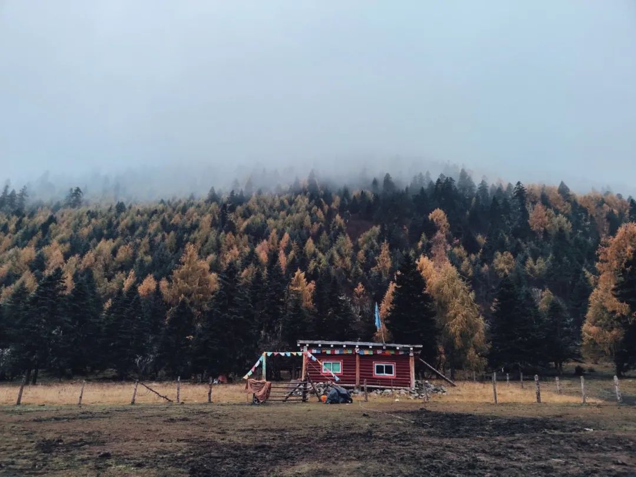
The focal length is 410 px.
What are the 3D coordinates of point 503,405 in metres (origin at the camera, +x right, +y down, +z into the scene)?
(11.08, 9.96, 24.45)

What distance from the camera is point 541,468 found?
371 inches

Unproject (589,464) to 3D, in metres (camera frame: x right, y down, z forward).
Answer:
(6.47, 5.39, 9.79)

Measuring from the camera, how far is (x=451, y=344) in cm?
5025

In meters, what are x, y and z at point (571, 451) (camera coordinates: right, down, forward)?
(6.91, 5.82, 11.18)

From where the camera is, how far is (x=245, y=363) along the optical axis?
5219cm

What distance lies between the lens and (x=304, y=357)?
37312 mm

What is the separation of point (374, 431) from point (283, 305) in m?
46.5

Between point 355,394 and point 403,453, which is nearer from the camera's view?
point 403,453

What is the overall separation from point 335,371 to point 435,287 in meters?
21.8

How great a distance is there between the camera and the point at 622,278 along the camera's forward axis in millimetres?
46812

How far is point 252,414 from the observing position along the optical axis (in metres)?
19.7

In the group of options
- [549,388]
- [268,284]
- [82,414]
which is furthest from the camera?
[268,284]

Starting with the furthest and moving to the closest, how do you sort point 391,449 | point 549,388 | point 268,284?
point 268,284
point 549,388
point 391,449

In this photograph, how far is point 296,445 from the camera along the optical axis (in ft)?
39.3

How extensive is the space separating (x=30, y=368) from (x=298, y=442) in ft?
178

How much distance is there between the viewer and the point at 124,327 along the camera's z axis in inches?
2237

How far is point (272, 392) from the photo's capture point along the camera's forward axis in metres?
33.8

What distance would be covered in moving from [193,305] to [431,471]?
63283 mm

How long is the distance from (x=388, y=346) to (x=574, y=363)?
46.6 m

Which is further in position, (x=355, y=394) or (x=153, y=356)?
(x=153, y=356)

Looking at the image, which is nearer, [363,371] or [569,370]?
[363,371]

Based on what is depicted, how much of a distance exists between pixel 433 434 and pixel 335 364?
25268 millimetres
